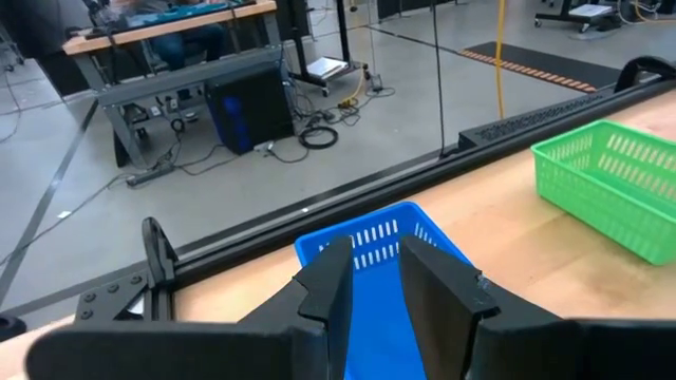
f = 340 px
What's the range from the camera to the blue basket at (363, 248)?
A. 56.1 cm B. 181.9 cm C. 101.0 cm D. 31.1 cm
D.
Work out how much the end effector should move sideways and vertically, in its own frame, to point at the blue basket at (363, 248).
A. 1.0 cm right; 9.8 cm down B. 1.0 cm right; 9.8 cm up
A.
